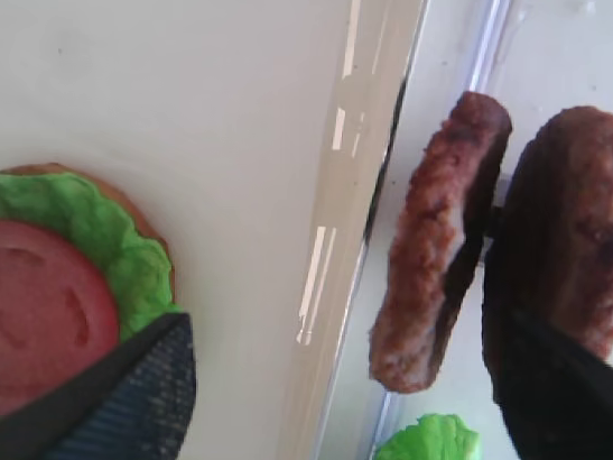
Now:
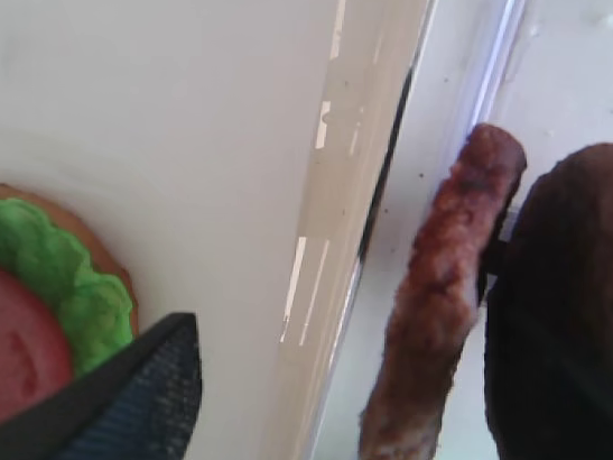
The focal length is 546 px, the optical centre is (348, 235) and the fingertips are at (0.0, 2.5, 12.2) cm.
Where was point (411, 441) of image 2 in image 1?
[412, 349]
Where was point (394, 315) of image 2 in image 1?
[395, 239]
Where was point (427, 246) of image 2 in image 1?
[421, 182]
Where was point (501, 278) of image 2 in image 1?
[497, 240]
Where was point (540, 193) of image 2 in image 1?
[527, 156]
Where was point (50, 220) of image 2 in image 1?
[100, 191]
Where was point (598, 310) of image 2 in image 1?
[565, 235]
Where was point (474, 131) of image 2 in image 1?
[463, 97]
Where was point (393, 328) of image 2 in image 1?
[395, 249]
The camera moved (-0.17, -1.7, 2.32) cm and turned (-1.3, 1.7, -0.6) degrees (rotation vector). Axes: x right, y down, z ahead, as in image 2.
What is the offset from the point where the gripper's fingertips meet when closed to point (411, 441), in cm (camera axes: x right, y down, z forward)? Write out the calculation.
Same point in image 1: (412, 349)
Lens distortion: small
Without the rotation = (412, 349) rotated by (1.3, -1.7, 0.6) degrees = (394, 336)
Parallax in y = 336 − 441 = -105 px
Pixels from centre = 336 − 235 = 101 px
Depth = (focal length × move down − pixels from centre × move ahead) / parallax = (546 × (-1.7) − 101 × 2.32) / (-105) = (-928.2 − 234.32) / (-105) = -1162.52 / (-105) = 11.1 cm
Right of the camera = (x − centre x) × depth / focal length = (411 − 348) × 11.1 / 546 = 1.3 cm
Down from the camera = (y − centre y) × depth / focal length = (441 − 235) × 11.1 / 546 = 4.2 cm
From the fingertips = (right, down, depth) − fingertips = (1.3, 4.2, 11.1) − (0.0, 2.5, 12.2) = (1.3, 1.7, -1.1) cm
Between the fingers? maybe
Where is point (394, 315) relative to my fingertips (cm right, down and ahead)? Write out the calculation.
Same point in image 1: (395, 239)
Lens distortion: small
Without the rotation = (395, 239) rotated by (1.3, -1.7, 0.6) degrees = (379, 227)
Parallax in y = 227 − 315 = -88 px
Pixels from centre = 227 − 235 = -8 px
Depth = (focal length × move down − pixels from centre × move ahead) / parallax = (546 × (-1.7) − (-8) × 2.32) / (-88) = (-928.2 − (-18.56)) / (-88) = -909.64 / (-88) = 10.3 cm
Right of the camera = (x − centre x) × depth / focal length = (394 − 348) × 10.3 / 546 = 0.9 cm
Down from the camera = (y − centre y) × depth / focal length = (315 − 235) × 10.3 / 546 = 1.5 cm
From the fingertips = (right, down, depth) − fingertips = (0.9, 1.5, 10.3) − (0.0, 2.5, 12.2) = (0.9, -1.0, -1.9) cm
Between the fingers? maybe
